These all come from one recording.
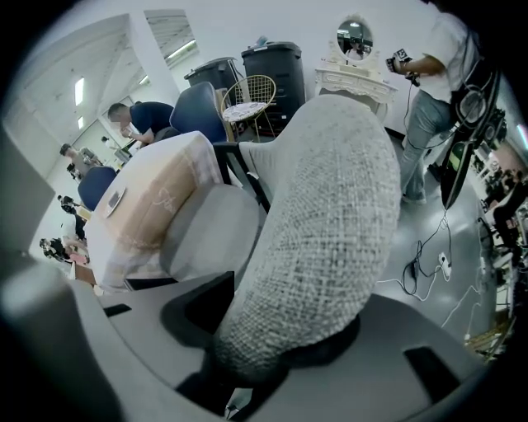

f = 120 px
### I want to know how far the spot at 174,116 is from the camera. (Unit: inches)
25 in

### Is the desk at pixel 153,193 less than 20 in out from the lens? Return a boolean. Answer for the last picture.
True

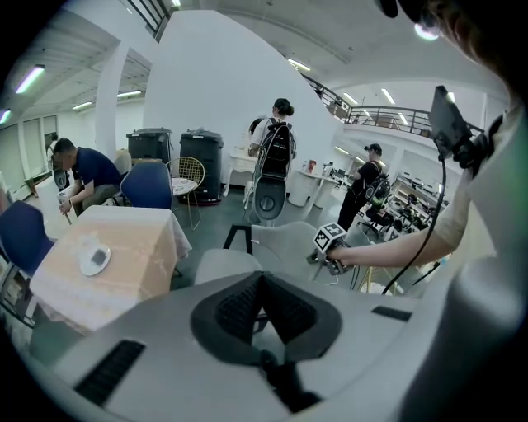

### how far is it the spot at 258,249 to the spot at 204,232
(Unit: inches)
27 in

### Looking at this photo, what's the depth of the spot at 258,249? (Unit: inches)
55 in

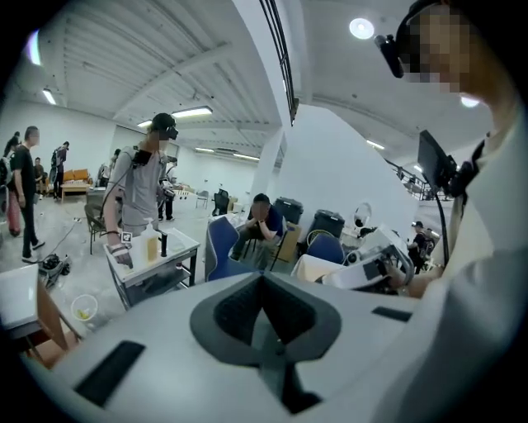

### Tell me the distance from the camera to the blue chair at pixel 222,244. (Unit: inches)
33 in

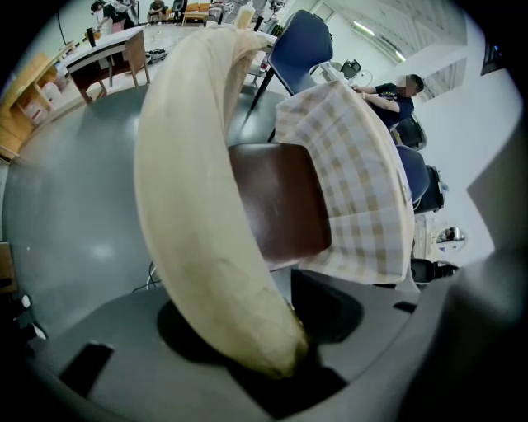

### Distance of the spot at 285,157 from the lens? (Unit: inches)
15 in

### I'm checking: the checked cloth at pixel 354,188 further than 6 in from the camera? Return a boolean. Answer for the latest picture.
True

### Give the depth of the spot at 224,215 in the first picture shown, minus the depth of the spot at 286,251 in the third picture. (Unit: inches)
-65 in

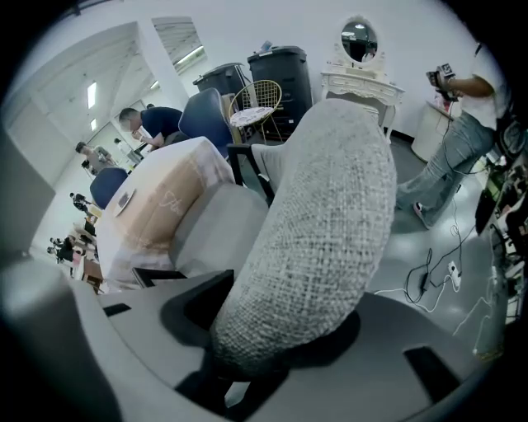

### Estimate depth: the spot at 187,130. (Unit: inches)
29 in

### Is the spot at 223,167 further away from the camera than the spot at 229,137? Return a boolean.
False

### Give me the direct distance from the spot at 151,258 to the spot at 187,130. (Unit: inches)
34 in

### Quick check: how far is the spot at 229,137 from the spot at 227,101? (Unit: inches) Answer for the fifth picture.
34 in

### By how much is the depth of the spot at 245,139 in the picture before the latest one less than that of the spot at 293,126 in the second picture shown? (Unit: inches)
54 in

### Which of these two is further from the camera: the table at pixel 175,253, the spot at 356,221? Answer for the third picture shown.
The spot at 356,221

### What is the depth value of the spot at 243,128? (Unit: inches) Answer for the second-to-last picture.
32 in

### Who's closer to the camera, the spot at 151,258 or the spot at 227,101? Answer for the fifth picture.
The spot at 151,258

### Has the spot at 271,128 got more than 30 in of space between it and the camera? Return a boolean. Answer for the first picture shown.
True

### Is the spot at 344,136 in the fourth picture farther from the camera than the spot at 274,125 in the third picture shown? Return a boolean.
False

